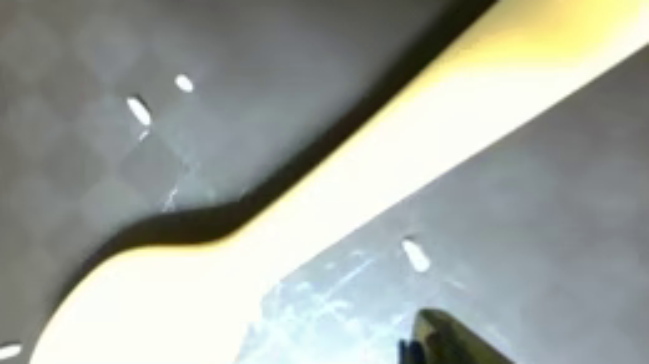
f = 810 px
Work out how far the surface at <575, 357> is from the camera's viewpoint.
174 mm.
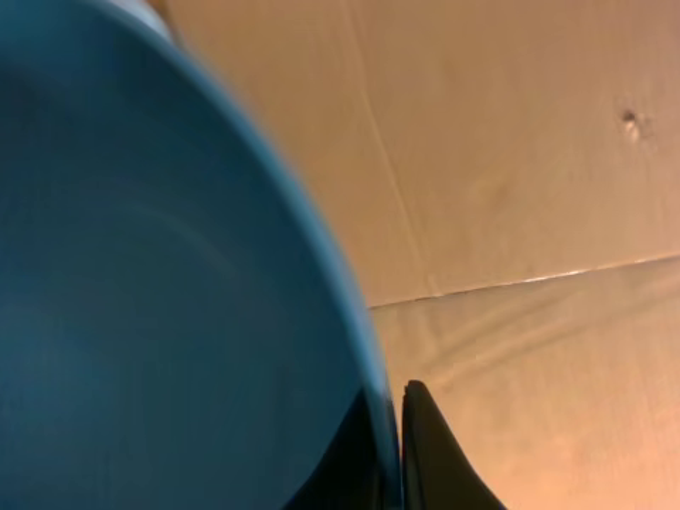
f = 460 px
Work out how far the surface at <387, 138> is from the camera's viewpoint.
403 mm.
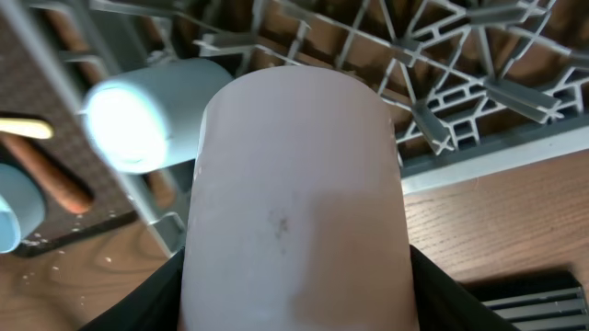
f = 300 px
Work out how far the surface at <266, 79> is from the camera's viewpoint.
84 mm.
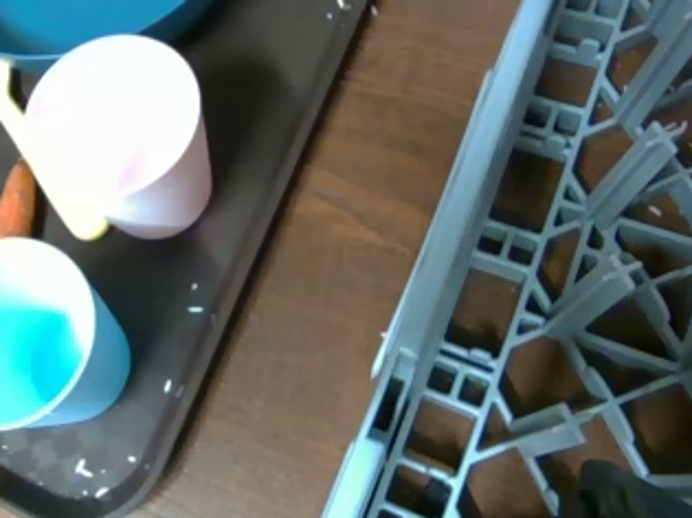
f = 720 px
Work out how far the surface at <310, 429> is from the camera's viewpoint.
331 mm.
